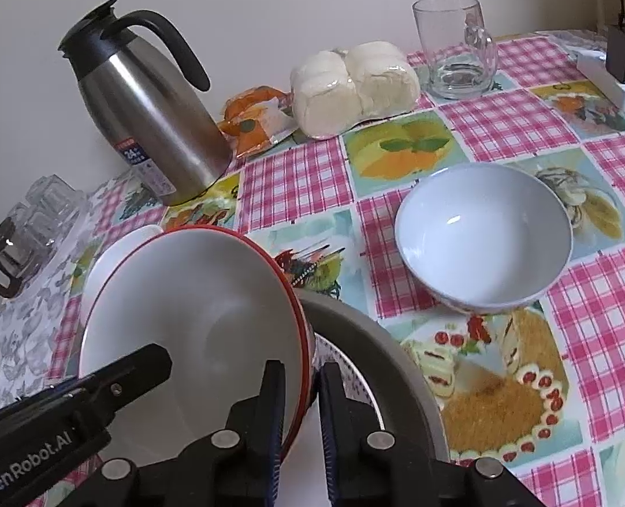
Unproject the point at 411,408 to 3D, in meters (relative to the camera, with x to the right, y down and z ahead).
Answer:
(0.046, 0.071, 0.148)

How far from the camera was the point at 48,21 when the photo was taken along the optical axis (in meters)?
0.381

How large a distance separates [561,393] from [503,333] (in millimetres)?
59

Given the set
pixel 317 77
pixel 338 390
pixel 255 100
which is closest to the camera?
pixel 338 390

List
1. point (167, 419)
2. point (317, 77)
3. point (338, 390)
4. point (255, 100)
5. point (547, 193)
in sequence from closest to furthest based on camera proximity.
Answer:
point (338, 390) < point (167, 419) < point (547, 193) < point (317, 77) < point (255, 100)

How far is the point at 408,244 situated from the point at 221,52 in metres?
0.462

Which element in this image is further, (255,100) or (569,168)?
(255,100)

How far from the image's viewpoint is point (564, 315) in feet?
0.649

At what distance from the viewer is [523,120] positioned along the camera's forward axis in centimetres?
31.5

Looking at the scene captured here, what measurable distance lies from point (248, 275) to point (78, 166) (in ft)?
2.195

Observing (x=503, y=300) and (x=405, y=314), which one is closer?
(x=503, y=300)

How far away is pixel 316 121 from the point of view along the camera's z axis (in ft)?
1.262

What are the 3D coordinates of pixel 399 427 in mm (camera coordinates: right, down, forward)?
(41, 79, 146)

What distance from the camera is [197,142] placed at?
415mm

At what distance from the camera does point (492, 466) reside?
6.3 centimetres

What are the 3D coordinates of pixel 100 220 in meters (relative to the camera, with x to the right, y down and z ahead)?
(-0.362, -0.062, 0.530)

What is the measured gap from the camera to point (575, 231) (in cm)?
22.8

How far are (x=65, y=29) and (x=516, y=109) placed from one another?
68.1 centimetres

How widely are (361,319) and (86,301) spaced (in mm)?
272

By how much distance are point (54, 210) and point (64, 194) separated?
1.65 inches

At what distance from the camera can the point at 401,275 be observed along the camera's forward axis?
265 mm

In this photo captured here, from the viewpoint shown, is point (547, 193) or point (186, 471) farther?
point (547, 193)

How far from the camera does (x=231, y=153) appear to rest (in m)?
0.474
